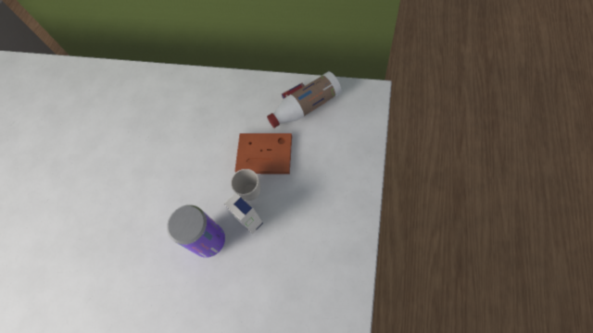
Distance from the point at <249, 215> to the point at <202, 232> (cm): 8
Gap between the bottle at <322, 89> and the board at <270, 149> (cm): 1
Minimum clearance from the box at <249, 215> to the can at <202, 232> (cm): 3
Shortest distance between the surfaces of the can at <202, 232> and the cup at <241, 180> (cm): 6
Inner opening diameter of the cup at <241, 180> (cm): 5
